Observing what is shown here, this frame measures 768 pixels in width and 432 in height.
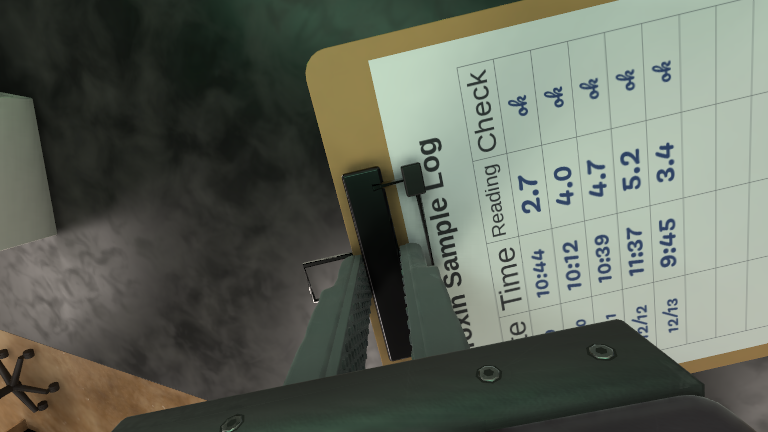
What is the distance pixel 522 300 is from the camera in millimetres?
191

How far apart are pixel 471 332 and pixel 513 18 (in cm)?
16.5

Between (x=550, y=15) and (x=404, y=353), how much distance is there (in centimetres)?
18.8

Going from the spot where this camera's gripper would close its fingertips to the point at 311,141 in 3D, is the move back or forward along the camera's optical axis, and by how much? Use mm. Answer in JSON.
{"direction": "forward", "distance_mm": 94}

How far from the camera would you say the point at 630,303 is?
0.638ft

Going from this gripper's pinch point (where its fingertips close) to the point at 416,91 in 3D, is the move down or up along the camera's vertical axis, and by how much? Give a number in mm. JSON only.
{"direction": "up", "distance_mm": 90}

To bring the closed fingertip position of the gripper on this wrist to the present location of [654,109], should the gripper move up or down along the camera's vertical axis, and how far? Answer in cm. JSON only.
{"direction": "up", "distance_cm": 8.3}

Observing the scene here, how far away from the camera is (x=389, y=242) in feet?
0.572

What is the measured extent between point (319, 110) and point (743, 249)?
0.246 meters

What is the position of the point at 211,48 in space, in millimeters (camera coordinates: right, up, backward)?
(-142, 138, -276)

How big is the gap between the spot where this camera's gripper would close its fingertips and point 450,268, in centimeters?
3.6

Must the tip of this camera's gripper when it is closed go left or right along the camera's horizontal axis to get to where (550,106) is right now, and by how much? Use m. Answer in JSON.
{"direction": "right", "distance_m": 0.082}

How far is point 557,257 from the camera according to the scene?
0.610ft

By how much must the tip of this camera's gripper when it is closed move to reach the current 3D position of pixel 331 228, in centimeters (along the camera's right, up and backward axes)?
(-4.7, 1.8, -11.2)

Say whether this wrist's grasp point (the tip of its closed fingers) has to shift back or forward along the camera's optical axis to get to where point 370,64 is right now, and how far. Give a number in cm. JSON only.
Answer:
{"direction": "back", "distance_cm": 2.4}

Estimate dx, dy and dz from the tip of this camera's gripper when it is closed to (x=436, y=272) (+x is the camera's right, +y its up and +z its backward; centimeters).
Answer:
(2.0, 0.7, 4.8)

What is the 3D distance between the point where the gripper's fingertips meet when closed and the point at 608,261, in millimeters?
125

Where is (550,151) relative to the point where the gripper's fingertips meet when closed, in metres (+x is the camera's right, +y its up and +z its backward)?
(0.085, 0.063, 0.011)

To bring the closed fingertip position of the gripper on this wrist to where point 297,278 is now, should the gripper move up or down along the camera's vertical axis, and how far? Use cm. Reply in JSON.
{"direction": "down", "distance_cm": 3.0}

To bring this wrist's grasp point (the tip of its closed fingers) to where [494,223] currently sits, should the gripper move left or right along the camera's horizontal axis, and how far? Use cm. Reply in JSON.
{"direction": "right", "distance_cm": 5.9}
